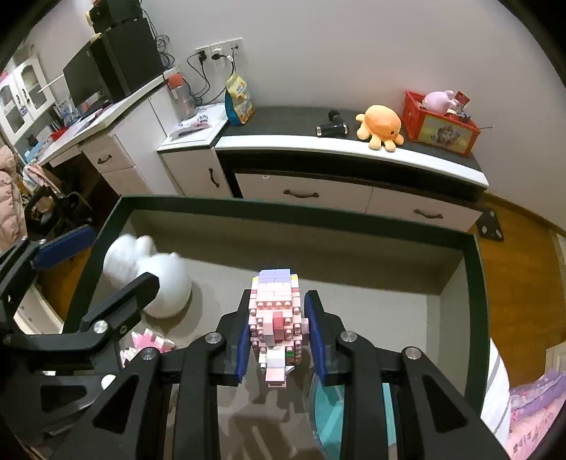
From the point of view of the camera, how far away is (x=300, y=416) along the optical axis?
0.11m

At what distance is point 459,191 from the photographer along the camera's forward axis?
662mm

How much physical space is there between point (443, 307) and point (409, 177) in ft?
2.48

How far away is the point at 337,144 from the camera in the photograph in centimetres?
71.9

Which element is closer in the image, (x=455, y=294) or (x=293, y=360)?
(x=293, y=360)

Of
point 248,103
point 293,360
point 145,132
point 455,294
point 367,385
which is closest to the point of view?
point 367,385

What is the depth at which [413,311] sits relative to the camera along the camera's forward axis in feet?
0.44

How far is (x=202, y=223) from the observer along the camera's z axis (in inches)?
6.21

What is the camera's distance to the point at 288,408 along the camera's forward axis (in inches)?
4.41

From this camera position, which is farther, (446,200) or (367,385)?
(446,200)

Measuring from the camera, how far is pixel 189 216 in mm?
156

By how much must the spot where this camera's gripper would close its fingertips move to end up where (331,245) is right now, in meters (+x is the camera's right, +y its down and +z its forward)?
(0.034, -0.034, 0.014)

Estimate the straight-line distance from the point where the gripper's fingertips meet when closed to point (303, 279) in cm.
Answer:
3.6

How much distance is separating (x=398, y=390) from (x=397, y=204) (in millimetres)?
925

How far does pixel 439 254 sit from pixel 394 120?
0.73 m

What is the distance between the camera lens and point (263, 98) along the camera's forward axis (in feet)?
3.01

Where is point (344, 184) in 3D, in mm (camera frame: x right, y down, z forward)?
(260, -231, 820)

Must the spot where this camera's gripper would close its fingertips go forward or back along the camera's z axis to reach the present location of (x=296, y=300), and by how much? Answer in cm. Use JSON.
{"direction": "back", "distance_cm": 3.1}

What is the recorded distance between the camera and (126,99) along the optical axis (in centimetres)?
58.1

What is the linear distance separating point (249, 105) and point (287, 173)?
1.330 feet

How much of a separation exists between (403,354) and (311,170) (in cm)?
82.4

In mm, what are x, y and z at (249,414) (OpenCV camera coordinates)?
(-19, 115, 112)

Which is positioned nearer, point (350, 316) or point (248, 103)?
point (350, 316)

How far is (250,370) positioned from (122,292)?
3.73 inches

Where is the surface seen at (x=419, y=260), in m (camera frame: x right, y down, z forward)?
(0.098, 0.012, 0.130)

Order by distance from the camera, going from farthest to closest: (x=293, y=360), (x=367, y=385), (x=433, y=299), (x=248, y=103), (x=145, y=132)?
(x=248, y=103), (x=145, y=132), (x=433, y=299), (x=293, y=360), (x=367, y=385)

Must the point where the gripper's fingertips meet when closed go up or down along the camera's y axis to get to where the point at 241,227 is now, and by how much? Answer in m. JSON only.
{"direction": "up", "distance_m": 0.047}
